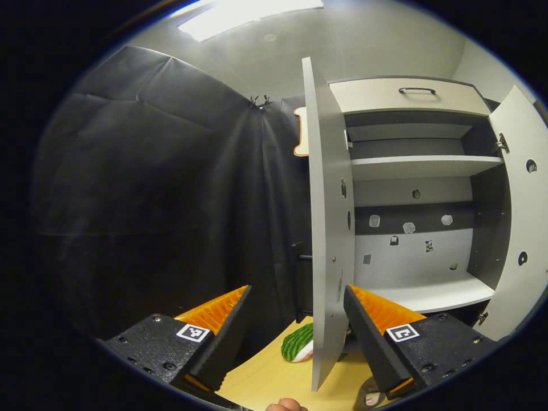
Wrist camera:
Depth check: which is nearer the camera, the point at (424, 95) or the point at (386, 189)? The point at (424, 95).
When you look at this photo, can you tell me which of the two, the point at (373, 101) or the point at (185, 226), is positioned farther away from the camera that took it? The point at (185, 226).
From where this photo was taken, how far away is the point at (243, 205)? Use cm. 77.1 cm.
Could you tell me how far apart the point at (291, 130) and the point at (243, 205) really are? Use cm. 52.6 cm.
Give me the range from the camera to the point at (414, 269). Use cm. 45.7 cm.
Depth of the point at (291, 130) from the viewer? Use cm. 90.4 cm.
